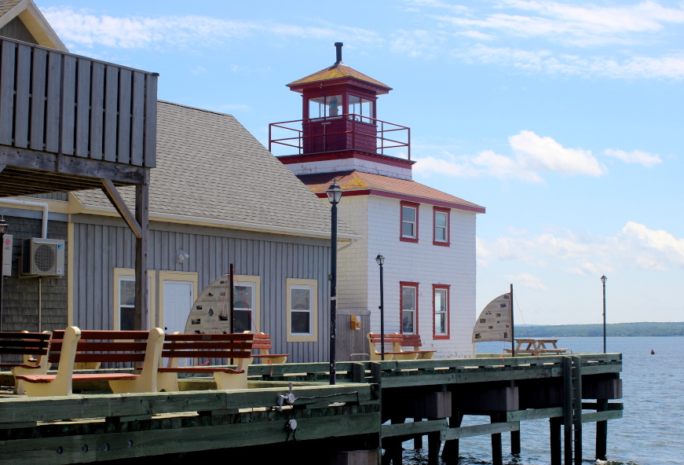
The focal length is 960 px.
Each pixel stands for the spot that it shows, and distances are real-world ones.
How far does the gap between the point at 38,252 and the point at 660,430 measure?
2650 centimetres

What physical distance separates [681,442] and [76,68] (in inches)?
1028

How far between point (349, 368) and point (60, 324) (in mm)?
5599

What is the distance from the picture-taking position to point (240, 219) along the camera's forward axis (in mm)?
21473

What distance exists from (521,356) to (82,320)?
9.45 m

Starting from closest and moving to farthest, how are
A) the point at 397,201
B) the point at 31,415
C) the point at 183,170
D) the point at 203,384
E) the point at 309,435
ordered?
the point at 31,415
the point at 309,435
the point at 203,384
the point at 183,170
the point at 397,201

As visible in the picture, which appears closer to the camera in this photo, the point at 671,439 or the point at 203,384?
the point at 203,384

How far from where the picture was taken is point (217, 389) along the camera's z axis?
10.7m

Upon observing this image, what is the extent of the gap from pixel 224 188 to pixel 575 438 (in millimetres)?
10099

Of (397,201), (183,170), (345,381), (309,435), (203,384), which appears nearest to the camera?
(309,435)

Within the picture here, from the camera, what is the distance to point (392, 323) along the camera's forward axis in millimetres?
28357

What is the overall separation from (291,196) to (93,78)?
1244 cm

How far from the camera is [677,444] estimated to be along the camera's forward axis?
31188 millimetres

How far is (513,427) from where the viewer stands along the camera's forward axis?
65.2ft

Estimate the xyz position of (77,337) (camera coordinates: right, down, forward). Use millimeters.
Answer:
(-2588, 1025, 9376)

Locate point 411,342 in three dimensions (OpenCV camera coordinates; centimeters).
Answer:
(181, 283, 2470)

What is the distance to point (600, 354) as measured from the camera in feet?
75.6

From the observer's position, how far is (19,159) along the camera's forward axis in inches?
453

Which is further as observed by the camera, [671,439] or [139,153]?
[671,439]

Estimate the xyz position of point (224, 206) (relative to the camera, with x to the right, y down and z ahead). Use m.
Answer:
(-2.65, -0.58, 21.68)

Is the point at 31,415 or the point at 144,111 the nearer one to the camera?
the point at 31,415

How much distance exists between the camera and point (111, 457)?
8512mm

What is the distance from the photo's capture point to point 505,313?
22862 mm
